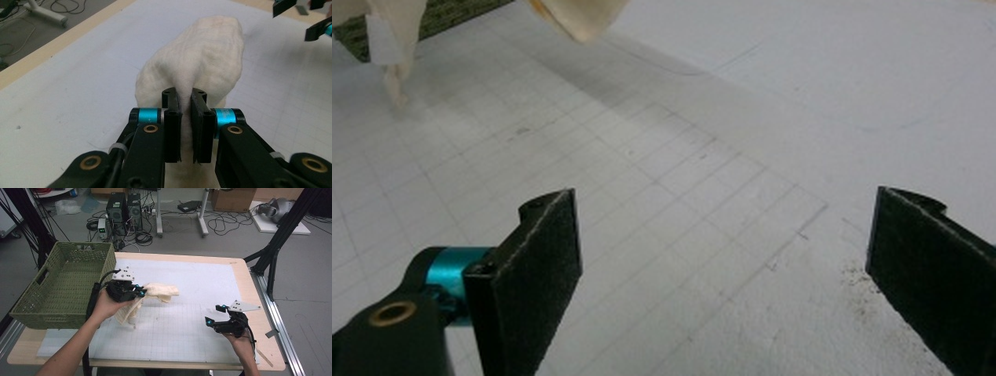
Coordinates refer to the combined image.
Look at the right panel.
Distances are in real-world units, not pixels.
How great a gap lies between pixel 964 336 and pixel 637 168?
181 millimetres

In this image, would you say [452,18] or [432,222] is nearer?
[432,222]

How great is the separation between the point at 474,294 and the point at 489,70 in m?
0.320

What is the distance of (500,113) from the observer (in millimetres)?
294

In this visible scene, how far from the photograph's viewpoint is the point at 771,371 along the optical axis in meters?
0.144

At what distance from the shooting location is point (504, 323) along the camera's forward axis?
0.215 feet

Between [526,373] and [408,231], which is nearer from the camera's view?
[526,373]

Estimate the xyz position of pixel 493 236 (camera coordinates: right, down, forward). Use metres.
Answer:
(-0.089, 0.026, 0.212)

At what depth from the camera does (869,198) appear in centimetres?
19.2

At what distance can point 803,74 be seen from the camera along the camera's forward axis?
0.274 metres

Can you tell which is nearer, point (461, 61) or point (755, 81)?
point (755, 81)

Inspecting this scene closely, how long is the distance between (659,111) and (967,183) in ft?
0.583

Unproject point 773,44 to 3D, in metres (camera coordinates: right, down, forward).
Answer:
(0.085, -0.110, 0.307)

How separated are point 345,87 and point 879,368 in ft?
1.445

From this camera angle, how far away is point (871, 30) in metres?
0.303

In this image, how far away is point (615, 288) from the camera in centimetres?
17.9

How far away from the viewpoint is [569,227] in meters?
0.097
